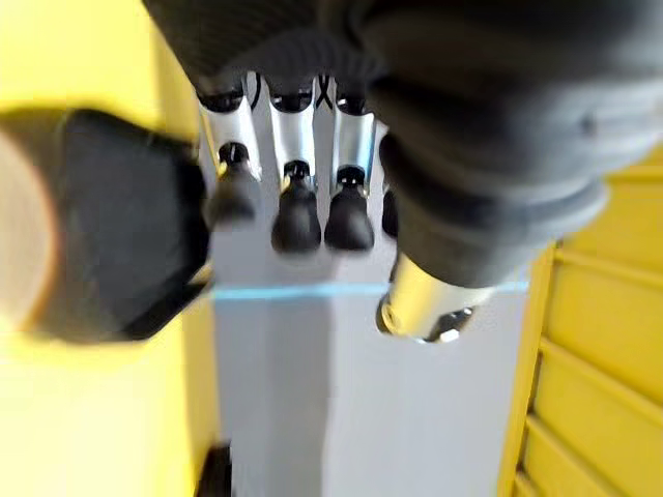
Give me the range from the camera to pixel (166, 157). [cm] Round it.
21
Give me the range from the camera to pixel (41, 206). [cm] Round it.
13
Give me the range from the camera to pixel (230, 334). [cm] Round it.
82
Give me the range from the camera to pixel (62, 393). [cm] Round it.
15
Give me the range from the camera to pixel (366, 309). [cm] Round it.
88
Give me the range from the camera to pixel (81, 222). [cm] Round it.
15
